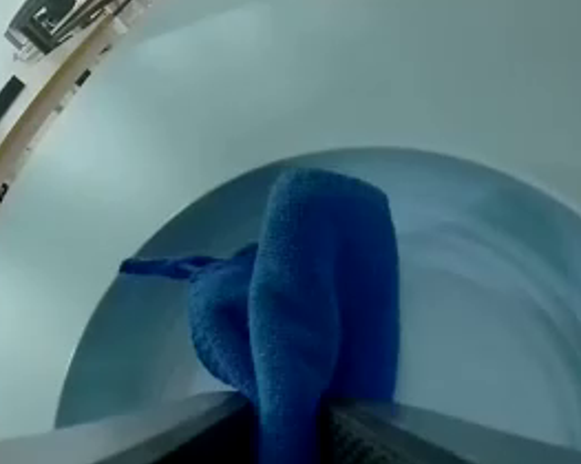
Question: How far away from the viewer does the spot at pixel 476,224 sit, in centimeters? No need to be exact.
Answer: I'd say 11 centimeters.

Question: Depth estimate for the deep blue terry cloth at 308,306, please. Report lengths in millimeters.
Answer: Roughly 100 millimeters.

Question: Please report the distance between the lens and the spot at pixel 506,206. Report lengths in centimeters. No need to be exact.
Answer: The spot at pixel 506,206 sits about 10 centimeters away.

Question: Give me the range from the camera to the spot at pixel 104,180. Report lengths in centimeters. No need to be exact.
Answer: Maybe 28 centimeters.

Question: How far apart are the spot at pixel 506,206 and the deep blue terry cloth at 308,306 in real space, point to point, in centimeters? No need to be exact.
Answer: Looks like 7 centimeters.

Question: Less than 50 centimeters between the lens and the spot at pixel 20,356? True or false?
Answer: True

